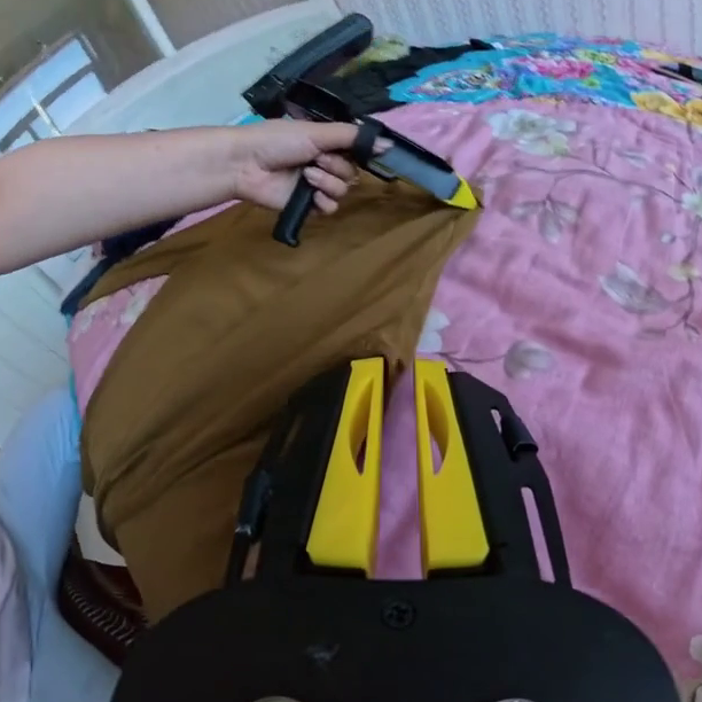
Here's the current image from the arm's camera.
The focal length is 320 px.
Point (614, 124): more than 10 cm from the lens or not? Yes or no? Yes
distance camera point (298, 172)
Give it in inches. Looks like 10.8 in.
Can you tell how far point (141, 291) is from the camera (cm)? Point (141, 291) sits about 55.0 cm away.
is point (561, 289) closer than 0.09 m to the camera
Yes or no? No
